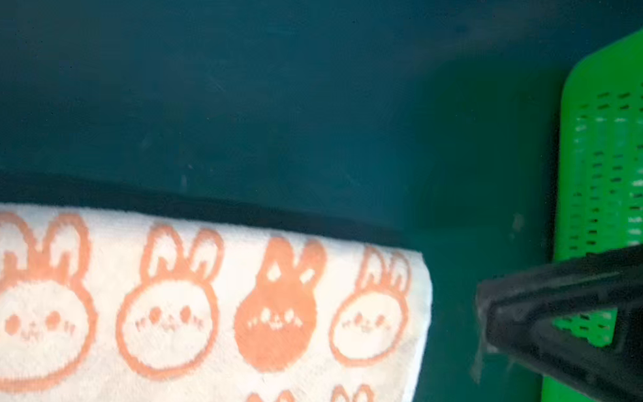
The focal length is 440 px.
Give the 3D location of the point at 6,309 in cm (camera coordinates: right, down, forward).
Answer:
(-10.7, 3.4, 12.6)

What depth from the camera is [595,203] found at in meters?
0.371

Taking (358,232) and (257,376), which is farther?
(358,232)

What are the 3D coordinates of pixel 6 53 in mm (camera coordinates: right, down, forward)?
(-114, -52, 143)

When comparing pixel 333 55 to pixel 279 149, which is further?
pixel 333 55

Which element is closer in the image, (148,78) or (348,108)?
(148,78)

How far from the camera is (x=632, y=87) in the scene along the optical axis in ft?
1.172

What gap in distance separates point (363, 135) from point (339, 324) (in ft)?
0.328

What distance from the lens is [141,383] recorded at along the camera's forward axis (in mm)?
163

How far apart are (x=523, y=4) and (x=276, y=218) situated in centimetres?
24.5

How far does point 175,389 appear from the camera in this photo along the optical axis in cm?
17.4

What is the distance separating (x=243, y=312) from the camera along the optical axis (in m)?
0.195

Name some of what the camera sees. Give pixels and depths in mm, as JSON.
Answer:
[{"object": "towel", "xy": [161, 393], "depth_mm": 169}]

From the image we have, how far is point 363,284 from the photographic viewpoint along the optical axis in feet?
0.789

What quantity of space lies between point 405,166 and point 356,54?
7.0cm

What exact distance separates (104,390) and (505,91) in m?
0.319

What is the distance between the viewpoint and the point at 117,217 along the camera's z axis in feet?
0.512

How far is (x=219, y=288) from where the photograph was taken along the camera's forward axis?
18.6 cm
